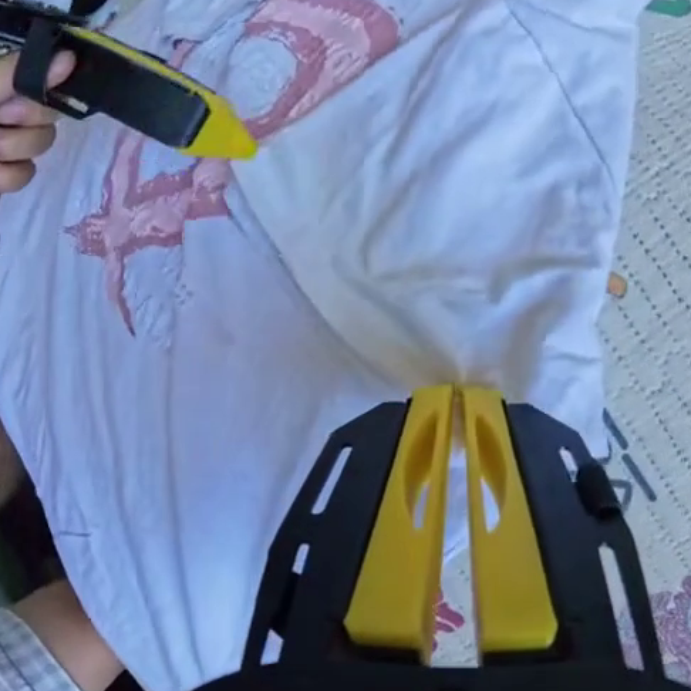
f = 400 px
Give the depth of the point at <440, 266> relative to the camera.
Approximately 0.163 meters.
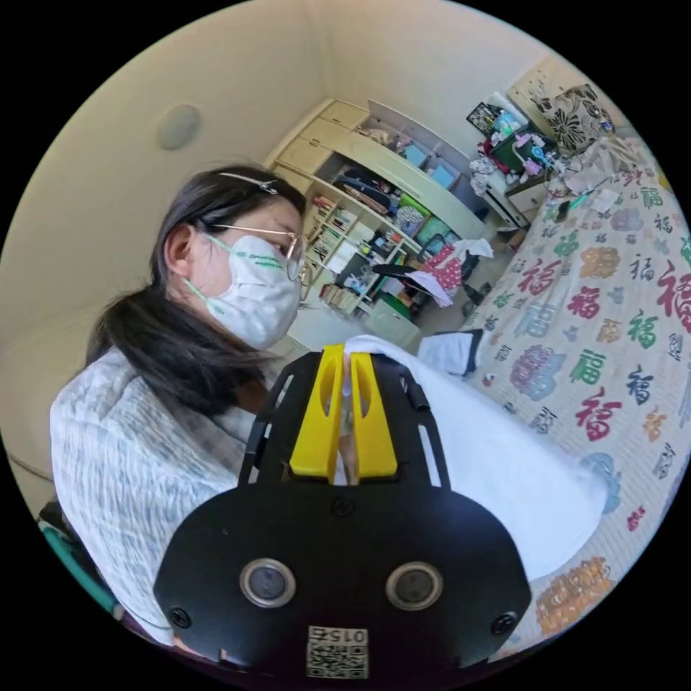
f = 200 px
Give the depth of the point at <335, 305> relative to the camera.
Approximately 2.288 meters.
